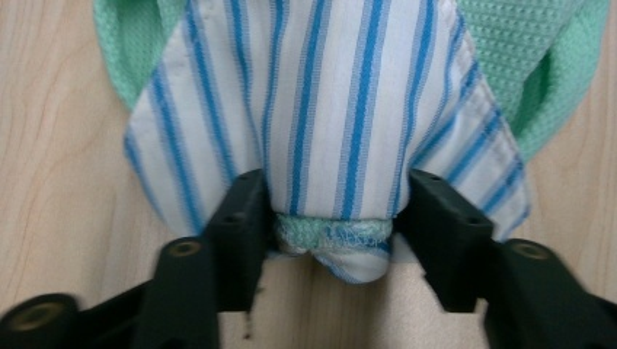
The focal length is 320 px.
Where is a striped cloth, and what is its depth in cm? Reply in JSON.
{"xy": [326, 93], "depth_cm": 7.4}
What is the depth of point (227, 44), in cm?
8.7
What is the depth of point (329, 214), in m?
0.076
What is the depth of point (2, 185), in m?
0.110
